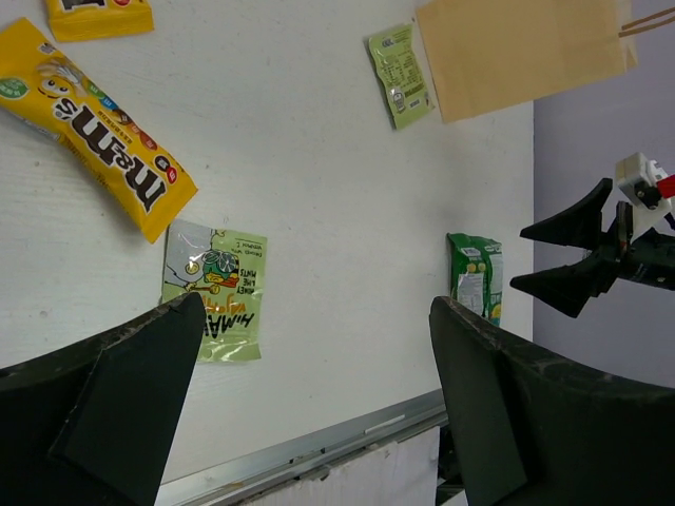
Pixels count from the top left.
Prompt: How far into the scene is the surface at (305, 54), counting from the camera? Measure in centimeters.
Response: Looks like 40.1 centimeters.

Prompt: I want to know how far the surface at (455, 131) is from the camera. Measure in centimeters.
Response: It's roughly 58.9 centimeters from the lens.

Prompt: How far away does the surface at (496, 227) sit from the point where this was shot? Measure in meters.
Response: Somewhere near 0.676 meters.

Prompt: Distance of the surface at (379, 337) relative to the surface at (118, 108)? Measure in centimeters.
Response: It comes to 34.2 centimeters.

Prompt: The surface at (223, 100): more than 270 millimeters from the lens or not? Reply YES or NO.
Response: YES

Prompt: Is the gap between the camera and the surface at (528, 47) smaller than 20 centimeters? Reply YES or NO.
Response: NO

